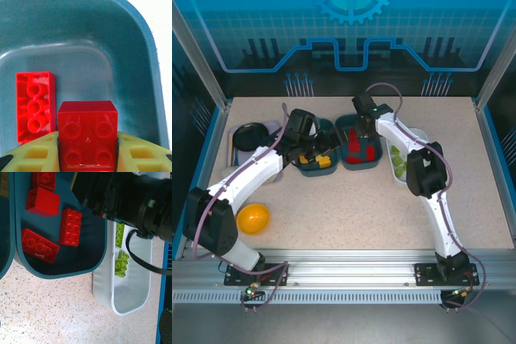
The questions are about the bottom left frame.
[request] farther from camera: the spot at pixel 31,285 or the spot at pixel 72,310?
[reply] the spot at pixel 72,310
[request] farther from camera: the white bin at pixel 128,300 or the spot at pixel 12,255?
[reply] the white bin at pixel 128,300
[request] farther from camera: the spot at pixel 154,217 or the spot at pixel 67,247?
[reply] the spot at pixel 67,247
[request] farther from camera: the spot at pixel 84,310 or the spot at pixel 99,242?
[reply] the spot at pixel 84,310
